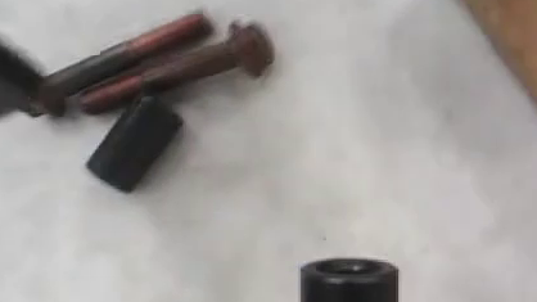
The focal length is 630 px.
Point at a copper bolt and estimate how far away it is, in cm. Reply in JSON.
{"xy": [248, 50], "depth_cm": 21.4}
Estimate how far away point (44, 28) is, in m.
0.25
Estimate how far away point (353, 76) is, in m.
0.22
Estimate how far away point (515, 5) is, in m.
0.21
